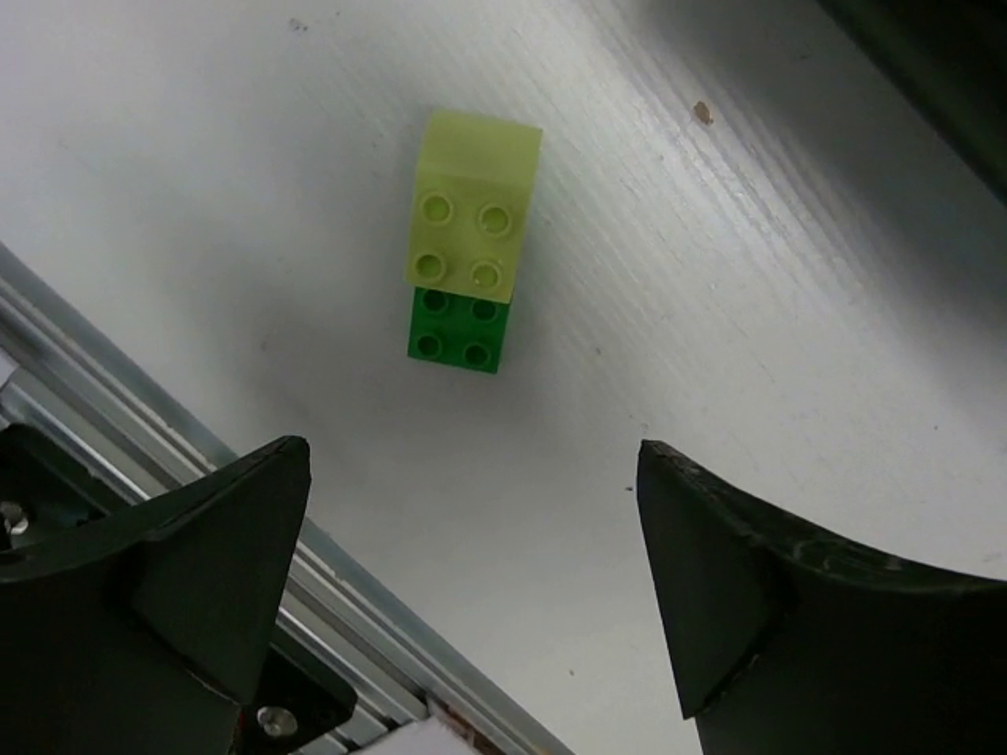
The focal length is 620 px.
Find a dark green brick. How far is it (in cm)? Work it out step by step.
Location: (458, 327)
Edges: (412, 322), (503, 339)
Apparent size = √((503 - 412)² + (339 - 322)²) = 93 px
Actual size ≈ 3.0 cm
Distance = focal length · actual size / apparent size = 620 · 3.0 / 93 = 20.0 cm
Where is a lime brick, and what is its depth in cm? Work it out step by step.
Location: (472, 203)
Edges: (453, 294), (486, 119)
Apparent size = √((486 - 453)² + (294 - 119)²) = 178 px
Actual size ≈ 5.1 cm
Distance = focal length · actual size / apparent size = 620 · 5.1 / 178 = 17.8 cm
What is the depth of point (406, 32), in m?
0.177
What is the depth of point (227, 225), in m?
0.206
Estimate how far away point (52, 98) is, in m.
0.194
